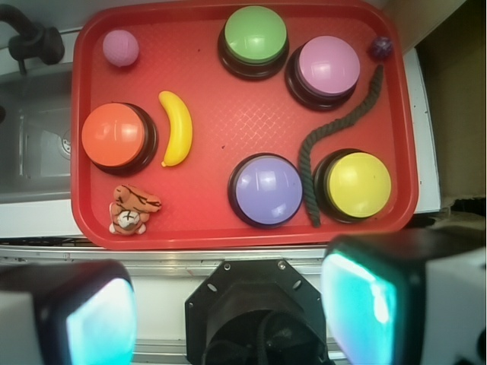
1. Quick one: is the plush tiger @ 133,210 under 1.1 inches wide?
no
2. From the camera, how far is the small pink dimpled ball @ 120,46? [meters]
~0.283 meters
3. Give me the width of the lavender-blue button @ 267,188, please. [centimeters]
~8.1 centimeters
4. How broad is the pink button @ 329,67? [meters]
~0.071 meters
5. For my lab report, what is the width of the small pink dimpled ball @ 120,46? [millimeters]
~42 millimeters
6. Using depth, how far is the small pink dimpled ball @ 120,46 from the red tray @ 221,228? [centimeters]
~24.3 centimeters
